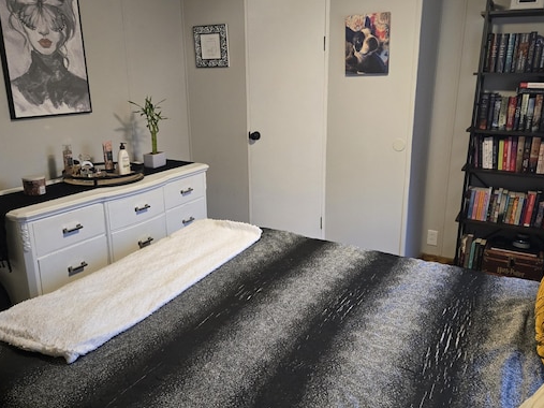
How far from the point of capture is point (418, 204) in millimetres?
3516

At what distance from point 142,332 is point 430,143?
280 centimetres

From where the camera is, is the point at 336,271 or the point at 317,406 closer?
the point at 317,406

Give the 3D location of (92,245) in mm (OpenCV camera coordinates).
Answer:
(-1035, 236, 2569)

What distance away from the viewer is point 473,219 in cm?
319

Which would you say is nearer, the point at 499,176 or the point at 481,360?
the point at 481,360

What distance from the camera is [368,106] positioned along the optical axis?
3.15m

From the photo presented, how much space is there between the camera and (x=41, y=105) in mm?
2712

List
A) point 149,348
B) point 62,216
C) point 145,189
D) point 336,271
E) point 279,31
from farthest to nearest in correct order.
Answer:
point 279,31
point 145,189
point 62,216
point 336,271
point 149,348

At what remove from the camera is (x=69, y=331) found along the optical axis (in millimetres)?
1431

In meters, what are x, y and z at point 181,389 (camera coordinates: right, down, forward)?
(-0.25, 0.51, 1.24)

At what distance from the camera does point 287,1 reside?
323 cm

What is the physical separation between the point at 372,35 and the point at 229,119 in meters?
1.36

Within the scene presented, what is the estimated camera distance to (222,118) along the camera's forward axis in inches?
147

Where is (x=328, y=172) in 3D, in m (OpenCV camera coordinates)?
(0.45, -0.25, 3.44)

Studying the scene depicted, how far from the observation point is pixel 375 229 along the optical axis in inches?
133

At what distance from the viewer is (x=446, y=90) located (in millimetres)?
3352

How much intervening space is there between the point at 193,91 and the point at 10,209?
196cm

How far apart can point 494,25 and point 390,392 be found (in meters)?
2.91

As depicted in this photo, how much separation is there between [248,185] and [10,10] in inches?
81.0

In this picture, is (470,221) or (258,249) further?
(470,221)

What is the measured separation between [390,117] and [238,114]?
4.13 feet

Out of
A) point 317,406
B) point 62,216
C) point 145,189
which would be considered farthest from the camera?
point 145,189
